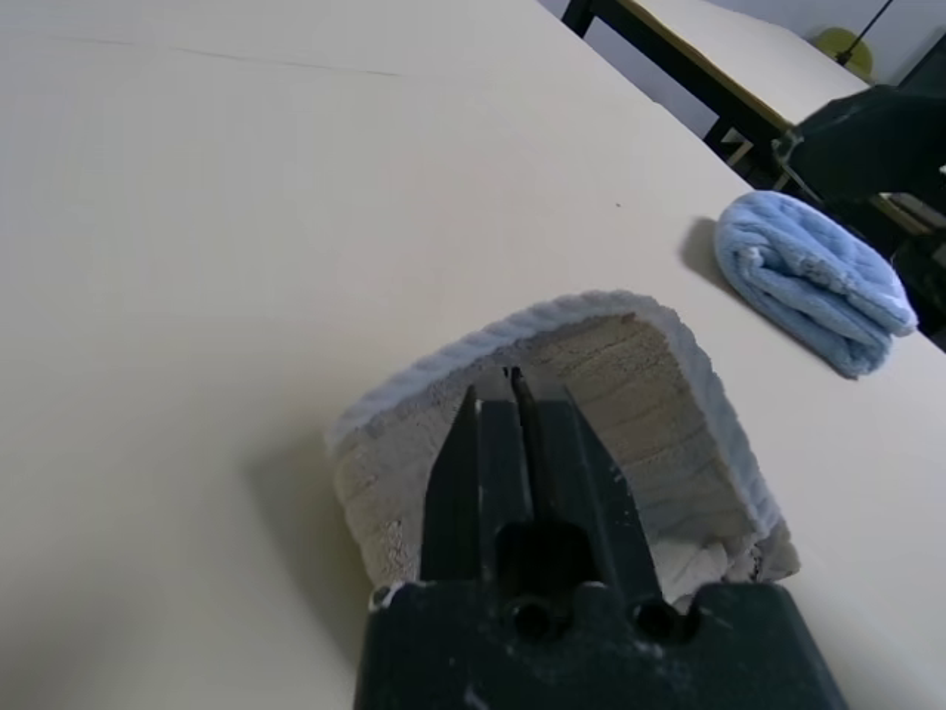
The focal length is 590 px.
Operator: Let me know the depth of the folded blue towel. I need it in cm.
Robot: Roughly 43.2 cm.
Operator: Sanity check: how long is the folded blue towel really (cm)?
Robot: Roughly 15.4 cm.
